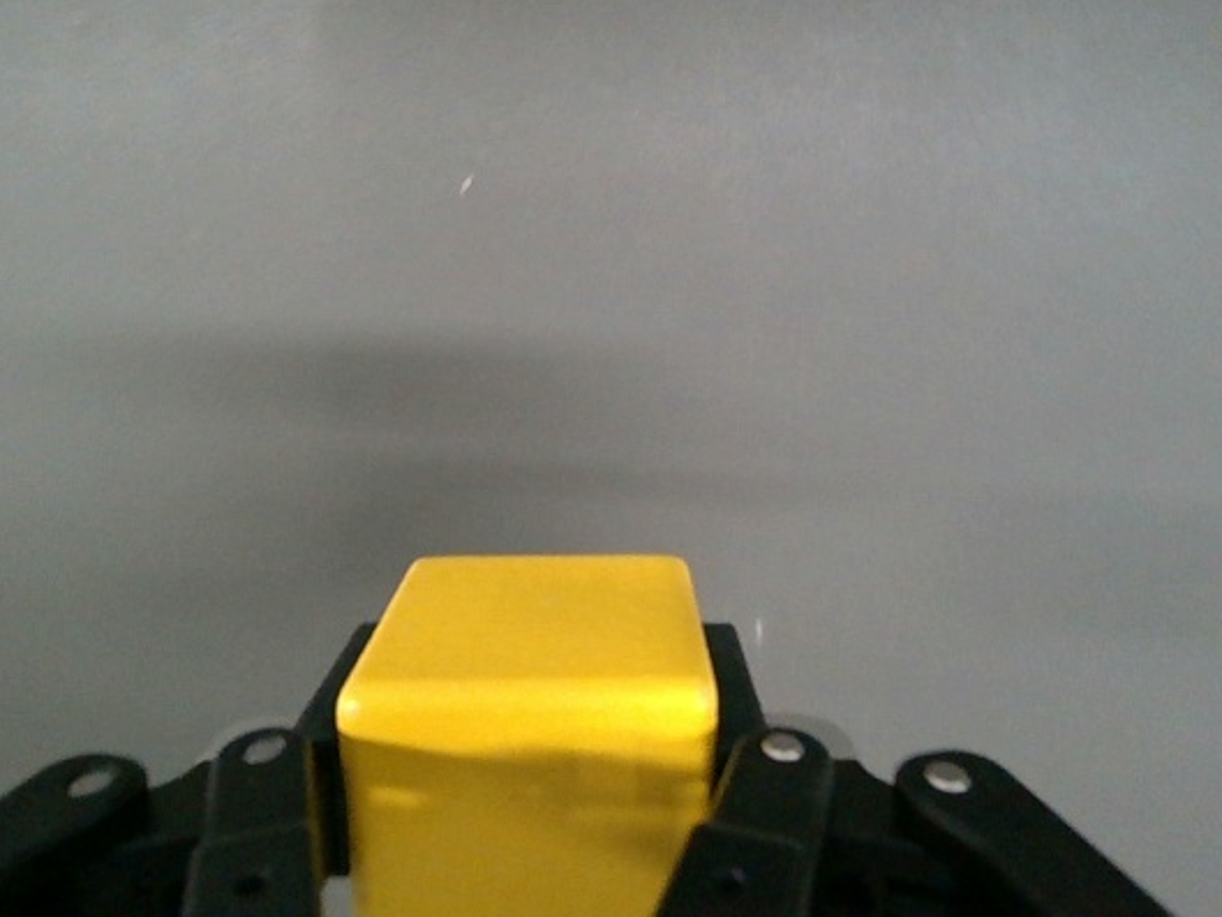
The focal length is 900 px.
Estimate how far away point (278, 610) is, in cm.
41.6
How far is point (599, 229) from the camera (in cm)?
36.7
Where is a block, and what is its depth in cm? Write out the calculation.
Position in the image: (527, 710)
Edge pixels: (338, 735), (717, 735)
Size in the image = 717 - 338 = 379 px
Real size ~ 4.9 cm
Distance = focal length * real size / size in the image = 900 * 4.9 / 379 = 11.6 cm
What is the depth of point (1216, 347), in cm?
36.2
